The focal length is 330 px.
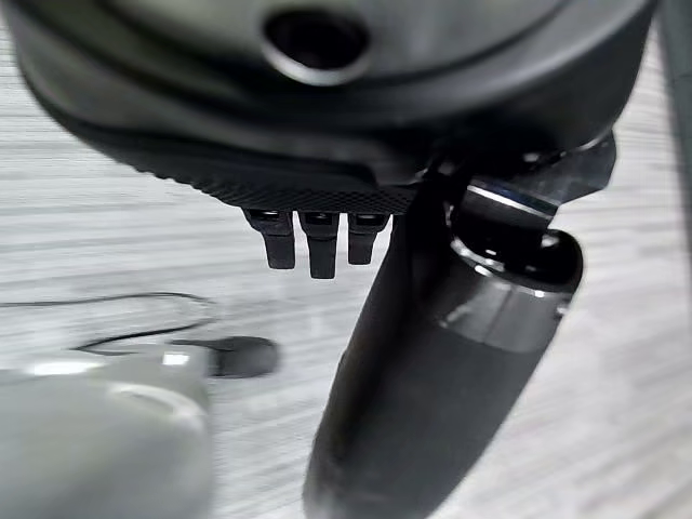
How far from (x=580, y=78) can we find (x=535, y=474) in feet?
2.889

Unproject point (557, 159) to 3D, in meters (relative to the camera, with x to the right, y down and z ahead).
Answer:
(0.039, -0.023, 0.065)

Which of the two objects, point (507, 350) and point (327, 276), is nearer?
point (507, 350)

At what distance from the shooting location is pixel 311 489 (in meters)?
0.111

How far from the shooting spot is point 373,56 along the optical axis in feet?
0.157

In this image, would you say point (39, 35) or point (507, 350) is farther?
point (507, 350)

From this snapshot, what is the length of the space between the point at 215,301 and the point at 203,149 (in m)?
0.485

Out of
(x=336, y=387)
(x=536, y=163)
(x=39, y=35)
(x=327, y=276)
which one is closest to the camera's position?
(x=39, y=35)

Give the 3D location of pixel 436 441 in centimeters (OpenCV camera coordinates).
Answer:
(2.0, 4.4, 8.6)

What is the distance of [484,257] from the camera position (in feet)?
0.229

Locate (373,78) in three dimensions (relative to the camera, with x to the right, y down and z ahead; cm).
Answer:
(0.2, -3.0, 5.0)

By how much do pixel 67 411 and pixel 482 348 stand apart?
1.069 feet

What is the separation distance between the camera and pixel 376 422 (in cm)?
9.0

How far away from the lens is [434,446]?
0.087 m

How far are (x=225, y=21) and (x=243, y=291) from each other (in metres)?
0.521

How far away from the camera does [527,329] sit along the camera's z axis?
0.223 feet

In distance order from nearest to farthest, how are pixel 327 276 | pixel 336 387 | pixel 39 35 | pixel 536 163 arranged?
pixel 39 35 → pixel 536 163 → pixel 336 387 → pixel 327 276

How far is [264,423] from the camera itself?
20.20 inches

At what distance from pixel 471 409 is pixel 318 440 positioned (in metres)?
0.056

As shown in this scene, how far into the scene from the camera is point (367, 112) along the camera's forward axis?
54 mm

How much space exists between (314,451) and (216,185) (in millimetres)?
91

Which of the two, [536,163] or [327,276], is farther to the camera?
[327,276]

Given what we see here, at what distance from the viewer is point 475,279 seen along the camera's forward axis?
0.068 m
